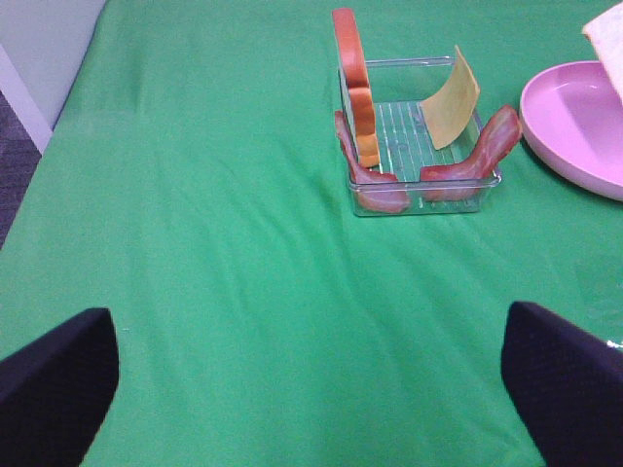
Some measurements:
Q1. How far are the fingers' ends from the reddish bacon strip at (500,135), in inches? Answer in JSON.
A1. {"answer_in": 14}

